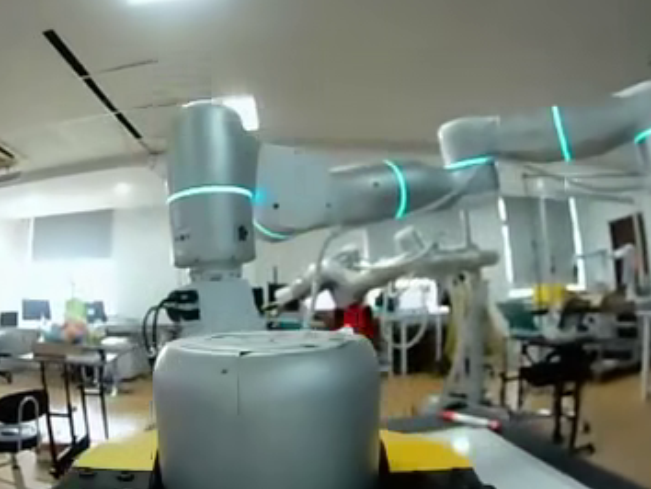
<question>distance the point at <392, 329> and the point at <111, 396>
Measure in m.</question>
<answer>3.41</answer>
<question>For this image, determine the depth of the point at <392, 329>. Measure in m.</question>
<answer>4.65</answer>
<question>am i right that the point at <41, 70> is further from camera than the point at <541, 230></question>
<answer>no</answer>
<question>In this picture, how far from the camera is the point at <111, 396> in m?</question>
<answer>3.62</answer>
